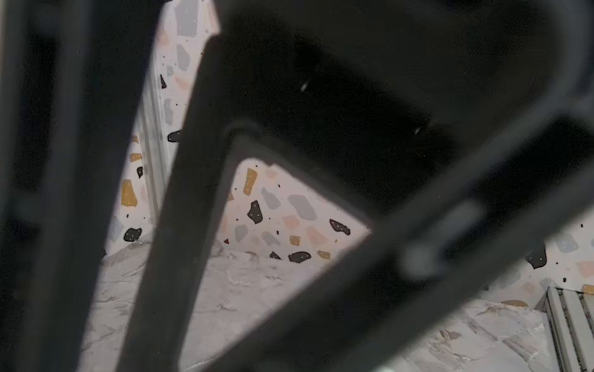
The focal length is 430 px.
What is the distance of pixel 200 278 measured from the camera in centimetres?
8.4

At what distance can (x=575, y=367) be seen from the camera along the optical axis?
49.6 cm

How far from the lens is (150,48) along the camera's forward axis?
59 millimetres

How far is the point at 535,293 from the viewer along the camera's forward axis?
0.682m

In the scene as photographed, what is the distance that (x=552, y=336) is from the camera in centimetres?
55.9

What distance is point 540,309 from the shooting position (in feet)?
2.176

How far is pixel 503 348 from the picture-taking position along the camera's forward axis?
1.753 ft
